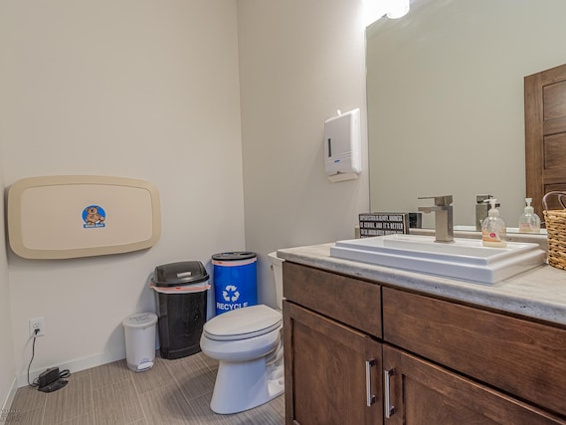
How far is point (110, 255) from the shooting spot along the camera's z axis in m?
2.07

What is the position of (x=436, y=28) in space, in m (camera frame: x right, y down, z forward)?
(0.67, -0.80, 1.32)

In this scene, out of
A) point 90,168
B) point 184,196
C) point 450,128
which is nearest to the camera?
point 450,128

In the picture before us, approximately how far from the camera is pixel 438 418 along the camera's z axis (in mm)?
723

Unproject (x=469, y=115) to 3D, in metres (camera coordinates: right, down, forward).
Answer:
(0.75, -0.39, 1.22)

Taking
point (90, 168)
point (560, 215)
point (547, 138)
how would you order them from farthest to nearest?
point (90, 168) → point (547, 138) → point (560, 215)

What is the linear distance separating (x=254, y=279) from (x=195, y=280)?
1.54 feet

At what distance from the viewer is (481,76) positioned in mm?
1177

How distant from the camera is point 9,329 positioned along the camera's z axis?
172 centimetres

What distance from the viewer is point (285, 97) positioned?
82.5 inches

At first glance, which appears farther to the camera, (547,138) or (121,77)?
(121,77)

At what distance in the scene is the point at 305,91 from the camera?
193cm

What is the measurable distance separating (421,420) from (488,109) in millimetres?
1086

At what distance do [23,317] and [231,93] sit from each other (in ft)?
7.07

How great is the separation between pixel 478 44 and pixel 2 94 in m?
2.48

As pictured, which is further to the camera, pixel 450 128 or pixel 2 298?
pixel 2 298

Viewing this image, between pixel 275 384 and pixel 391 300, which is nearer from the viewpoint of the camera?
pixel 391 300

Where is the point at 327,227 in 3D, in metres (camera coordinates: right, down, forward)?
(0.27, 0.09, 1.82)

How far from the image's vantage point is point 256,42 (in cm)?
237

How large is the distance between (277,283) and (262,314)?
218 millimetres

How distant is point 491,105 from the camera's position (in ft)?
3.78

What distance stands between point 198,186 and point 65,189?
2.89 feet

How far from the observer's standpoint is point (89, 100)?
78.6 inches
